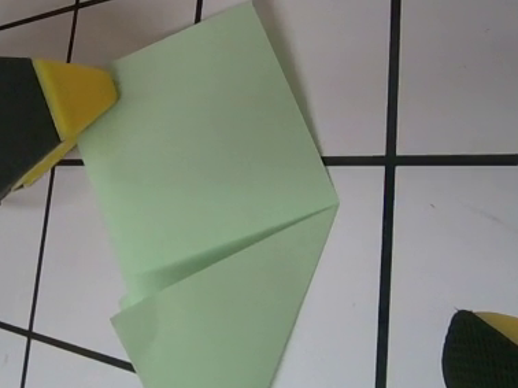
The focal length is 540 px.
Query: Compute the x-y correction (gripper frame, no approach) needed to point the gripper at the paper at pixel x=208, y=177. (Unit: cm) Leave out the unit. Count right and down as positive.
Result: 0.8, 5.1
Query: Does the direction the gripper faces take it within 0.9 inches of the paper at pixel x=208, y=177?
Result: No
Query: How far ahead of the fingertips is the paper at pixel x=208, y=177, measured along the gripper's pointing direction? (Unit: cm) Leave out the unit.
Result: 14.7
